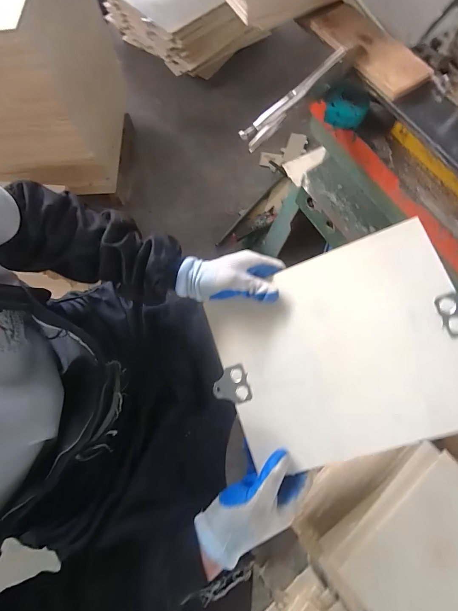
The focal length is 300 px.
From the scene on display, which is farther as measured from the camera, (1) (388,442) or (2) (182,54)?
(2) (182,54)

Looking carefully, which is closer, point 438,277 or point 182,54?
point 438,277

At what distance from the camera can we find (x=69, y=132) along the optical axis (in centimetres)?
103.9

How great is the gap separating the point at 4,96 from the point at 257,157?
39.01 inches

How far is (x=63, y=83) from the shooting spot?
4.758 feet

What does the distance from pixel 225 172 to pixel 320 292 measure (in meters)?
1.20

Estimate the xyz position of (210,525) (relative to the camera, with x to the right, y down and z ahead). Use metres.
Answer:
(-0.020, 0.256, 0.383)

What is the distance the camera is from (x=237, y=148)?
1.43 m

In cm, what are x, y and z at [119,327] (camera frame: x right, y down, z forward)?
(-18.2, 3.3, 52.2)

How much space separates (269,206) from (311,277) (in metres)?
1.08

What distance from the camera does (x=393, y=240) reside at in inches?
14.49

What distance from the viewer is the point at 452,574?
58.0 centimetres

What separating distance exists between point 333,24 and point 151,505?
0.83 metres

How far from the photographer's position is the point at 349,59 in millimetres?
436

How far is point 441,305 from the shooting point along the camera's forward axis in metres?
0.35

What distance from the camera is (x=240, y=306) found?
428 mm

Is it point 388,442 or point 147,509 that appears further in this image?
point 147,509

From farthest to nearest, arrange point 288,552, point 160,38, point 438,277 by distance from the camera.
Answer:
point 160,38
point 288,552
point 438,277

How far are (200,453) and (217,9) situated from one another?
200.3 cm

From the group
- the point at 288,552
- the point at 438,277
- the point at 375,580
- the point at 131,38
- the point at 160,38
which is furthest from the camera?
the point at 131,38

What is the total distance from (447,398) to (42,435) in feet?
1.39

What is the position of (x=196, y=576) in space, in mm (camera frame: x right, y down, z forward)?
(-34, 292, 360)

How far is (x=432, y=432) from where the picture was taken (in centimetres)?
34.8
